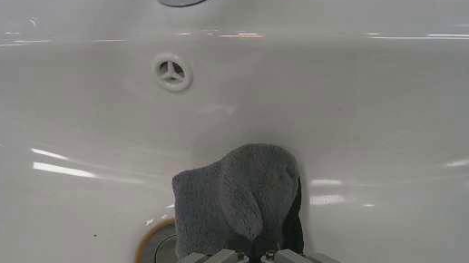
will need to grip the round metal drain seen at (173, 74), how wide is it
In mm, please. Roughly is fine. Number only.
28

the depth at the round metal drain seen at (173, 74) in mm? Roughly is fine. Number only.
241

